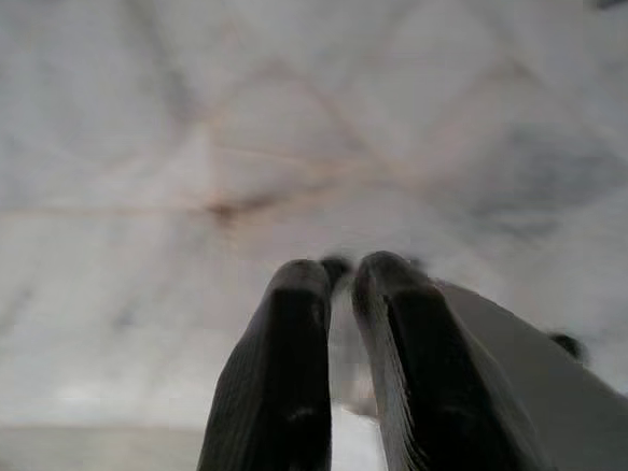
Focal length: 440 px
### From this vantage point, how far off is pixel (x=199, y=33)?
Somewhere near 28.3 inches.

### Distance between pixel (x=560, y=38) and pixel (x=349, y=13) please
About 14.3 inches apart.

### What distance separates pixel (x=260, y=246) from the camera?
Pixel (x=260, y=246) sits about 25.0 inches away.

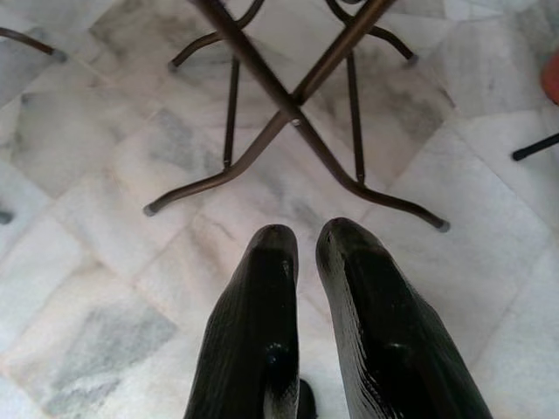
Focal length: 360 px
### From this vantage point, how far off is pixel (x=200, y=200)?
Somewhere near 31.0 inches.

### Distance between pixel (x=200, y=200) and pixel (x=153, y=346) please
About 12.2 inches apart.

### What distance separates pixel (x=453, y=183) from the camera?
Pixel (x=453, y=183) sits about 31.5 inches away.

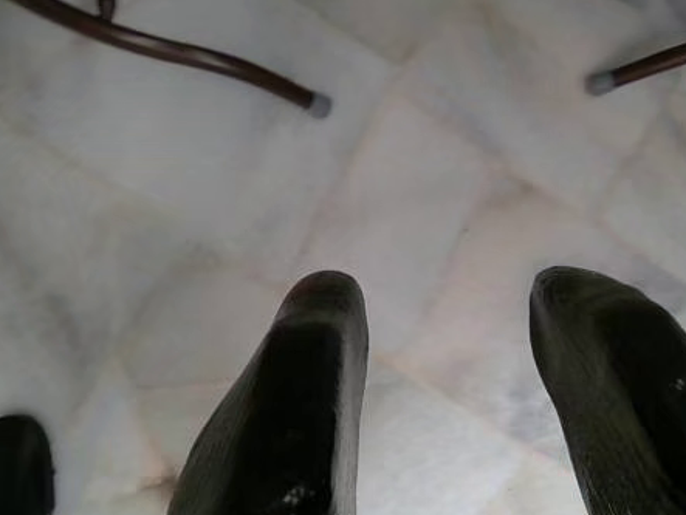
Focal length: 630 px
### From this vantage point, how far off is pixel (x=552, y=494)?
Somewhere near 25.3 inches.

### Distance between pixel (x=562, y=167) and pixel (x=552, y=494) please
About 14.1 inches apart.

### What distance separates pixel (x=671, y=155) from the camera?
Pixel (x=671, y=155) sits about 28.6 inches away.

